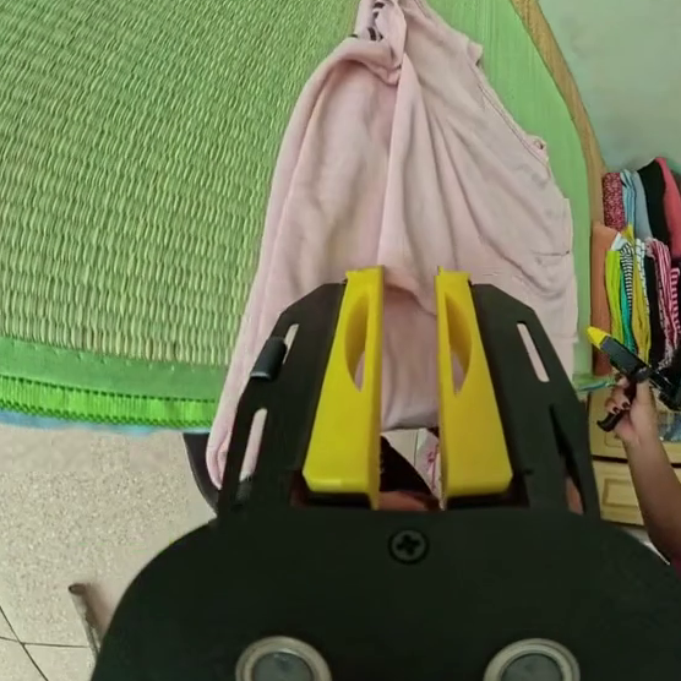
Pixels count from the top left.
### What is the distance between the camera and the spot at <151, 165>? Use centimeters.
16.9 centimeters

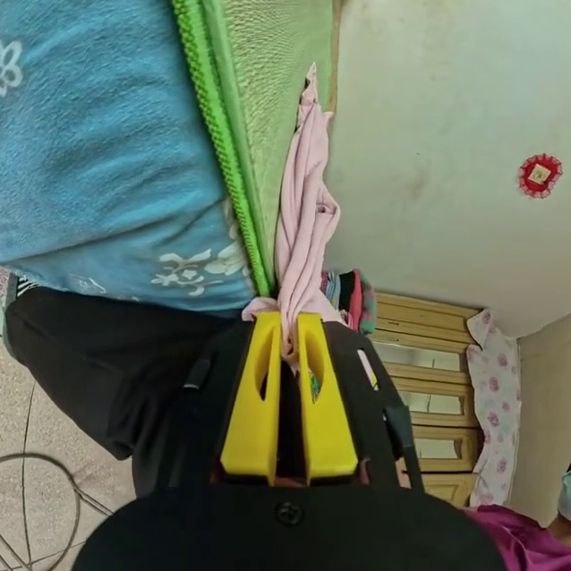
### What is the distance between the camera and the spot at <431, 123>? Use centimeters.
114.0 centimeters

